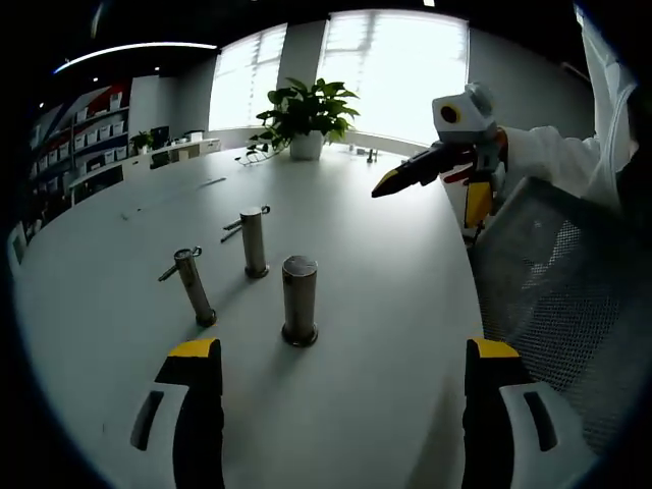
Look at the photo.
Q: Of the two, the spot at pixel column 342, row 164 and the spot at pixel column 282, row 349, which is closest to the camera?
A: the spot at pixel column 282, row 349
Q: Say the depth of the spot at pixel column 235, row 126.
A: about 295.9cm
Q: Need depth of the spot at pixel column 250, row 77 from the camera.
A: about 244.0cm
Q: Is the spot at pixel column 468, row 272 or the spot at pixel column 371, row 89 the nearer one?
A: the spot at pixel column 468, row 272
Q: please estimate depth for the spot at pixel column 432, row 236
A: about 32.8cm
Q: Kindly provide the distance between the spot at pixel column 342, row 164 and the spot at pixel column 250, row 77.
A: about 326.9cm
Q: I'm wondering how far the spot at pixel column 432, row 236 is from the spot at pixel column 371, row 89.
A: about 245.4cm
